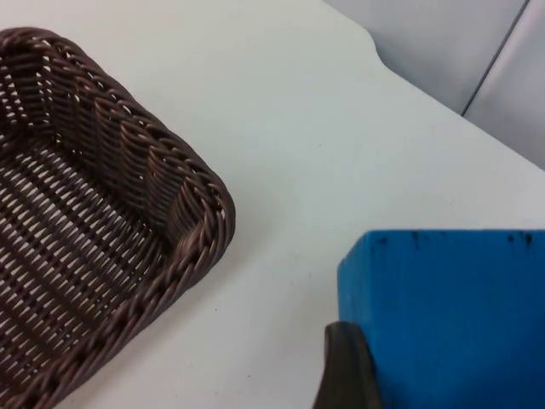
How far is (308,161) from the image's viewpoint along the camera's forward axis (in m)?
0.49

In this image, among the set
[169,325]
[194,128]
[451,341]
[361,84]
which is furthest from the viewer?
[361,84]

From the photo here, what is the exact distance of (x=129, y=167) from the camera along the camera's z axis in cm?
40.4

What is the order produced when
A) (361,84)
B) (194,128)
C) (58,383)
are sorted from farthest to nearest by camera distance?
(361,84)
(194,128)
(58,383)

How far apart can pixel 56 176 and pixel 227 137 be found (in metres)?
0.16

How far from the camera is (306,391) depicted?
1.280 ft

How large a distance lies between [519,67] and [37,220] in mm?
447

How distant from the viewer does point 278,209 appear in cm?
46.3

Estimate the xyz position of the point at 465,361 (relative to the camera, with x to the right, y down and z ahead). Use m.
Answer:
(0.039, 0.029, 0.106)

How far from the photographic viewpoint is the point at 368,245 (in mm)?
112

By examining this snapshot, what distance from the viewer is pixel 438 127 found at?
518 millimetres

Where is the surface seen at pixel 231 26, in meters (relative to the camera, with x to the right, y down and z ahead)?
(-0.043, -0.208, 0.564)

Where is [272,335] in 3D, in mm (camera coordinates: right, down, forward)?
(1, 91, 408)

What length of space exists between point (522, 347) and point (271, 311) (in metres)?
0.32

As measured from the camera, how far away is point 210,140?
19.39 inches

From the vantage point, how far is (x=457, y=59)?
0.52m

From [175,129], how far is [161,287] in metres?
0.23

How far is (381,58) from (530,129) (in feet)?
0.57

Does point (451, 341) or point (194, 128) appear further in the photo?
point (194, 128)

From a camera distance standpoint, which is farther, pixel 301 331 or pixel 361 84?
pixel 361 84

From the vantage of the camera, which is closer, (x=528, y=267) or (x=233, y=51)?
(x=528, y=267)

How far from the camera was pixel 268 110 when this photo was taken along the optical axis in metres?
0.51

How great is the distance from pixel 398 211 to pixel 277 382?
0.19 metres
